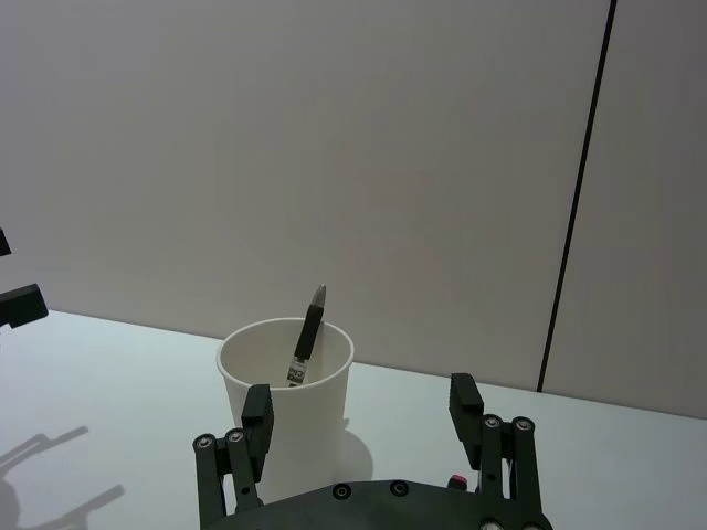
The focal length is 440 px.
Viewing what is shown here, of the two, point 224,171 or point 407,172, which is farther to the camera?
point 224,171

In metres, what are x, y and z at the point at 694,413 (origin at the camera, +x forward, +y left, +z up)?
(0.393, -0.313, -0.135)

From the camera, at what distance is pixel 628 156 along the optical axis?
340 mm

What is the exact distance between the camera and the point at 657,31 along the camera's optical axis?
308mm

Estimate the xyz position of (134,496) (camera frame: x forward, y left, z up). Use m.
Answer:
(0.315, 0.158, -0.169)

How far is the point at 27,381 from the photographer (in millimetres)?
436

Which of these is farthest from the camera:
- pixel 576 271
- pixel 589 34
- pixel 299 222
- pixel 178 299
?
pixel 178 299

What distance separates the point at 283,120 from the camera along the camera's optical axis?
1.336ft

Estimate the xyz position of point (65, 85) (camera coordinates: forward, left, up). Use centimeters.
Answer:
(45.6, 30.2, 19.1)

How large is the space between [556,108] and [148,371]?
45.8cm

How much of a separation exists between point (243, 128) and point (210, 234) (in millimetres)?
122

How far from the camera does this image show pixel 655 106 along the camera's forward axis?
12.73 inches

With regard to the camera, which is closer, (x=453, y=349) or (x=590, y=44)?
(x=590, y=44)

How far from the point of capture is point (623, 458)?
1.160 ft

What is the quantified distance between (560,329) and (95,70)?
0.527 meters

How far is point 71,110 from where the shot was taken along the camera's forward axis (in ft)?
1.526

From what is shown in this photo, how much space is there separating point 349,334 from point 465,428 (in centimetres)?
32.5

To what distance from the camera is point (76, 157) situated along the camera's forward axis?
484mm

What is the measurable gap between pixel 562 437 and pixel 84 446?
0.407 meters

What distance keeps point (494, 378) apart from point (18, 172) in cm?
59.2

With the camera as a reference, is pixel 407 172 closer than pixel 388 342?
Yes

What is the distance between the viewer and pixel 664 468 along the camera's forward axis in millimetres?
344

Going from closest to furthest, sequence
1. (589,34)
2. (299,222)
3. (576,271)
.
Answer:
1. (589,34)
2. (576,271)
3. (299,222)
